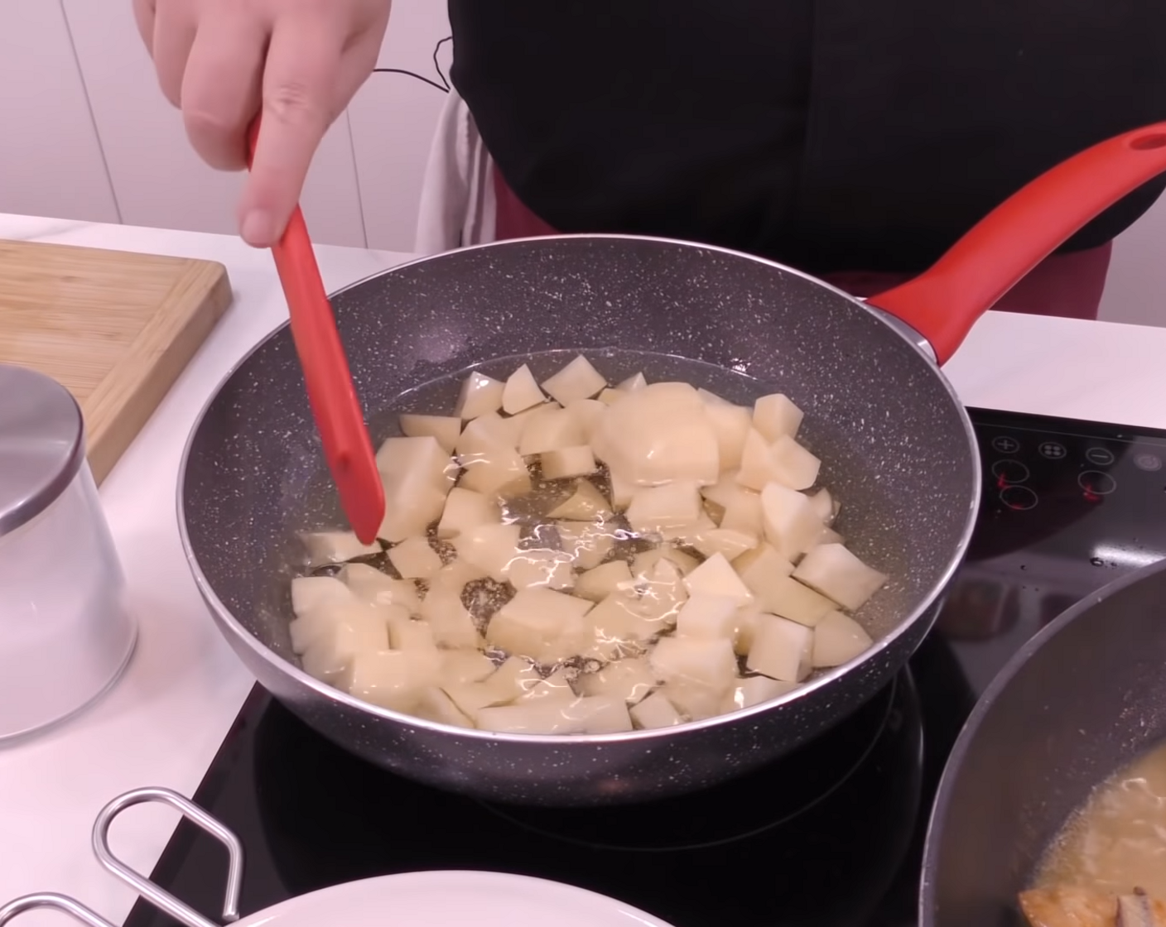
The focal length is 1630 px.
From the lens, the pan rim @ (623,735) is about 48.9 cm away.
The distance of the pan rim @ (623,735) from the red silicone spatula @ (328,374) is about 18.4 cm.
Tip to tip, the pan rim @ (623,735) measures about 24.8 cm.
